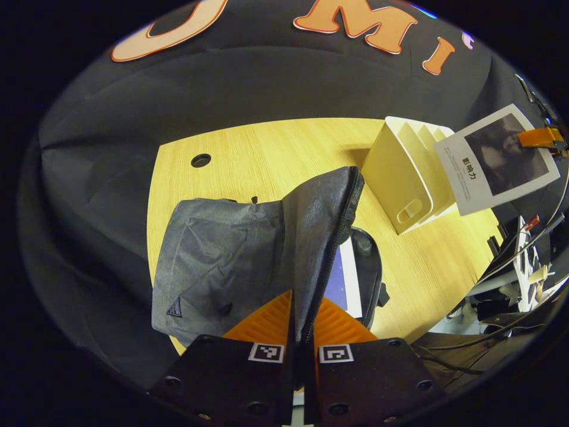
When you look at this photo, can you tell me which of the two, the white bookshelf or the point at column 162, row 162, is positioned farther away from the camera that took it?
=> the point at column 162, row 162
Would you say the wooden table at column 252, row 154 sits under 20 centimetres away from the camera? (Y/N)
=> N
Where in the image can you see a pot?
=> pot not found
